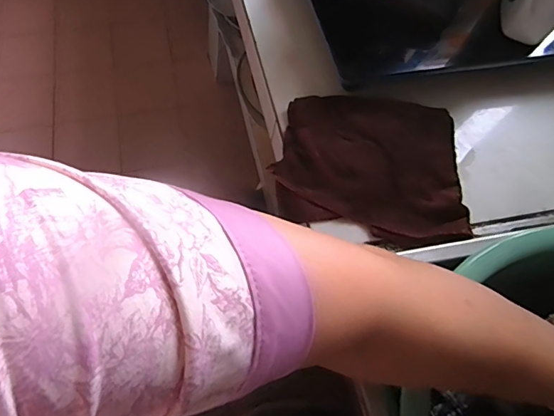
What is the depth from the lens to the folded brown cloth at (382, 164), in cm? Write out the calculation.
Edge pixels: (268, 170), (458, 171)
Physical span parallel to the image plane: about 18.8 cm
Span in the image = sqrt((458 - 268)^2 + (171 - 170)^2) = 190 px
Focal length: about 430 px
Distance = focal length * physical span / span in the image = 430 * 18.8 / 190 = 42.5 cm
